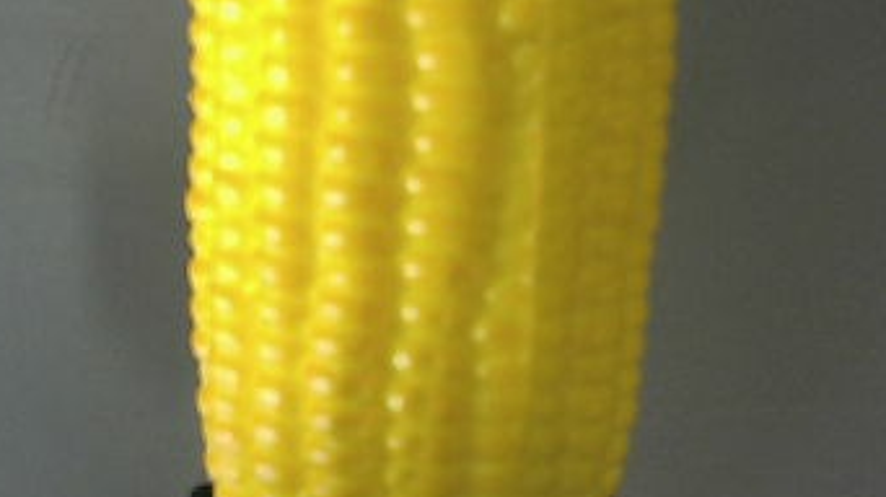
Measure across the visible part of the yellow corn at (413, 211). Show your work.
Physical size ≈ 4.8 cm
Opposite edges: (187, 207), (656, 217)
Size in the image = √((656 - 187)² + (217 - 207)²) = 469 px
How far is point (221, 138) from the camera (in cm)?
12.1
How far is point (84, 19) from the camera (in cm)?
18.3
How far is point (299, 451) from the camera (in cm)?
12.2
